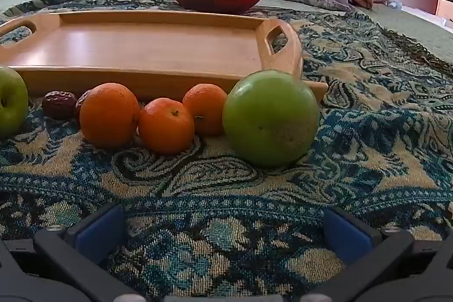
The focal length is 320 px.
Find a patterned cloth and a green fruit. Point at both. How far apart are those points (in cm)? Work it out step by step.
Patterned cloth: at (414, 148), depth: about 20.5 cm
Green fruit: at (271, 113), depth: about 17.0 cm
Difference across the image: about 11.6 cm
Depth difference = 20.5 - 17.0 = 3.5 cm
Total distance = sqrt(difference across the image^2 + depth difference^2) = sqrt(11.6^2 + 3.5^2) = 12.1 cm
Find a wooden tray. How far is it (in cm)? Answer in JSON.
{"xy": [160, 53], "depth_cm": 33.1}
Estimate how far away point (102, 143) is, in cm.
18.5
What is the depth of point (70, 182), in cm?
16.0
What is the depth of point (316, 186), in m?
0.173
